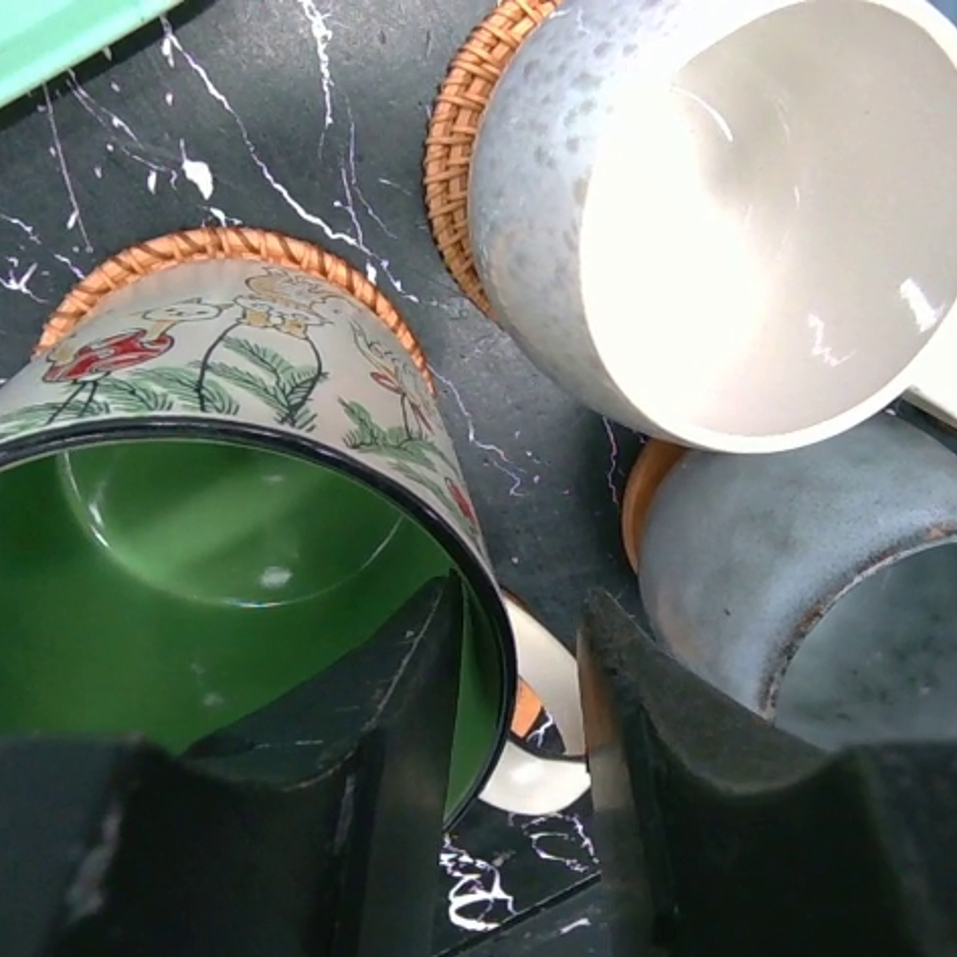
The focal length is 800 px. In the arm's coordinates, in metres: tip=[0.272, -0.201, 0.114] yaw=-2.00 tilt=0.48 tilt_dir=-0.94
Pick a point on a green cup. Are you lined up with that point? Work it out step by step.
Green cup: at (177, 587)
Where the gripper would land: (440, 416)
Offset right in the picture ≈ -0.073 m
Offset up in the picture ≈ -0.029 m
Picture right, in the arm's axes = (cos(yaw), sin(yaw)) = (cos(-2.00), sin(-2.00)) = (-0.416, -0.909)
Picture up, in the arm's axes = (-sin(yaw), cos(yaw)) = (0.909, -0.416)
Move = offset right * picture right + offset up * picture up = -0.073 * (-0.416, -0.909) + (-0.029) * (0.909, -0.416) = (0.004, 0.078) m
Goal = tip + move = (0.272, -0.201) + (0.004, 0.078) = (0.276, -0.123) m
Length of the move = sqrt(0.004^2 + 0.078^2) = 0.078 m
Lined up (within 0.02 m)? 0.078 >= 0.02, so no
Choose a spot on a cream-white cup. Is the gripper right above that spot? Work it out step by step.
Cream-white cup: at (743, 203)
Where the gripper would land: (440, 416)
Offset right in the picture ≈ 0.074 m
Offset up in the picture ≈ 0.061 m
Picture right, in the arm's axes = (cos(yaw), sin(yaw)) = (cos(-2.00), sin(-2.00)) = (-0.416, -0.909)
Picture up, in the arm's axes = (-sin(yaw), cos(yaw)) = (0.909, -0.416)
Move = offset right * picture right + offset up * picture up = 0.074 * (-0.416, -0.909) + 0.061 * (0.909, -0.416) = (0.025, -0.093) m
Goal = tip + move = (0.272, -0.201) + (0.025, -0.093) = (0.297, -0.294) m
Length of the move = sqrt(0.025^2 + (-0.093)^2) = 0.096 m
Lined up (within 0.02 m)? 0.096 >= 0.02, so no
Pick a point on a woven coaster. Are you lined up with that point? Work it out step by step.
Woven coaster: at (197, 251)
Where the gripper would land: (440, 416)
Offset right in the picture ≈ -0.058 m
Offset up in the picture ≈ 0.050 m
Picture right, in the arm's axes = (cos(yaw), sin(yaw)) = (cos(-2.00), sin(-2.00)) = (-0.416, -0.909)
Picture up, in the arm's axes = (-sin(yaw), cos(yaw)) = (0.909, -0.416)
Move = offset right * picture right + offset up * picture up = -0.058 * (-0.416, -0.909) + 0.050 * (0.909, -0.416) = (0.070, 0.032) m
Goal = tip + move = (0.272, -0.201) + (0.070, 0.032) = (0.342, -0.169) m
Length of the move = sqrt(0.070^2 + 0.032^2) = 0.077 m
Lined up (within 0.02 m)? 0.077 >= 0.02, so no
